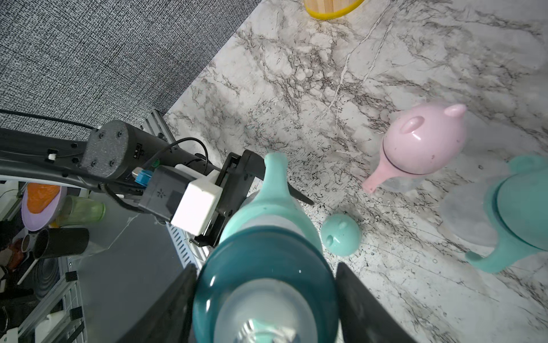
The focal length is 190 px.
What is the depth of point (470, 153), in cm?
31.3
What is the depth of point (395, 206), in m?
0.334
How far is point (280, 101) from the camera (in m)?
0.474
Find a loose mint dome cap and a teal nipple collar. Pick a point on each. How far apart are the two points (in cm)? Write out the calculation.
Loose mint dome cap: pixel (341, 234), depth ≈ 31.2 cm
Teal nipple collar: pixel (264, 285), depth ≈ 7.5 cm
Offset across the image ≈ 13.6 cm
Depth offset = 31.2 − 7.5 = 23.7 cm
Total distance = √(offset across the image² + depth offset²) = √(13.6² + 23.7²) = 27.3 cm
